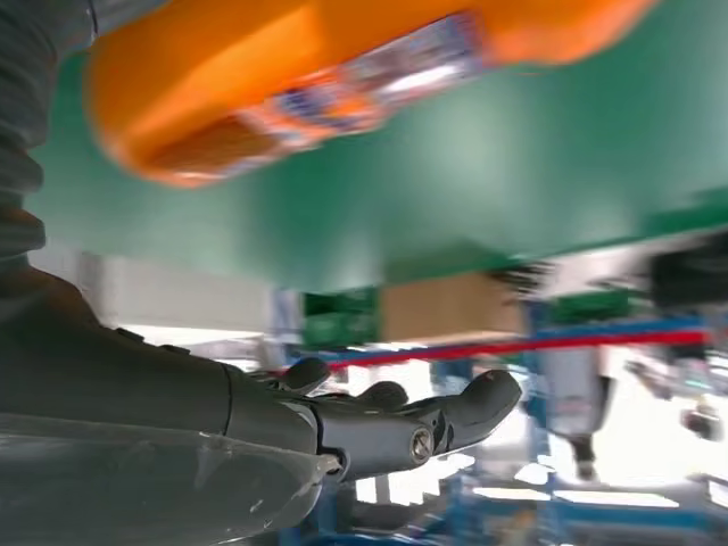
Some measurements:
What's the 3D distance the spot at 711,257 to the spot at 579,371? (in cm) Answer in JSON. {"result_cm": 226.0}
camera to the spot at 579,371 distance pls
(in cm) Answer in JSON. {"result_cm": 277.8}
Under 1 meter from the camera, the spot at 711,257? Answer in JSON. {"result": true}
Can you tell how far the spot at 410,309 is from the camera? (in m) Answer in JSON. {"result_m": 0.914}
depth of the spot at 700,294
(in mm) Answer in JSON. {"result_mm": 820}
